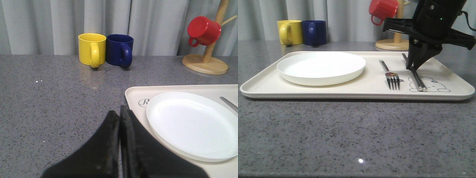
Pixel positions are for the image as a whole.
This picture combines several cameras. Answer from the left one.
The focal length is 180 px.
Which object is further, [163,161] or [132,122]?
[132,122]

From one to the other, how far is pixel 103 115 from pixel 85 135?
64 millimetres

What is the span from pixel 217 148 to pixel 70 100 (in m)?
0.307

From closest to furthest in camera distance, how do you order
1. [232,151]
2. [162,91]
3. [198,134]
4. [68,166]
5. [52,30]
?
[68,166], [232,151], [198,134], [162,91], [52,30]

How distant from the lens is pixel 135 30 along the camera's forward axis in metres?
0.633

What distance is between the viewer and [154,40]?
0.676 metres

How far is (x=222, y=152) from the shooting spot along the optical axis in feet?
1.032

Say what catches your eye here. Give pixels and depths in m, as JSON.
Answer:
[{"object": "tray", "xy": [138, 97], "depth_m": 0.444}]

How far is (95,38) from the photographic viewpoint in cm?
61.4

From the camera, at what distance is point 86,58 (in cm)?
57.4

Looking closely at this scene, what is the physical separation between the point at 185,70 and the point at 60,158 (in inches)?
18.43

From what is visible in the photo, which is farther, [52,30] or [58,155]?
[52,30]

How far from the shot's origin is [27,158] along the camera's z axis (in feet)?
0.927

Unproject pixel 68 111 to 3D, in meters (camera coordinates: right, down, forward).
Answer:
(-0.106, 0.065, 0.383)

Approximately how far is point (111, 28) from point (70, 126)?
15.77 inches

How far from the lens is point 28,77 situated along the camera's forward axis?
49.4 centimetres

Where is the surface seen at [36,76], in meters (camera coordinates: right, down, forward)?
(-0.227, -0.012, 0.503)

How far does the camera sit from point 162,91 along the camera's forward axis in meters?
0.473
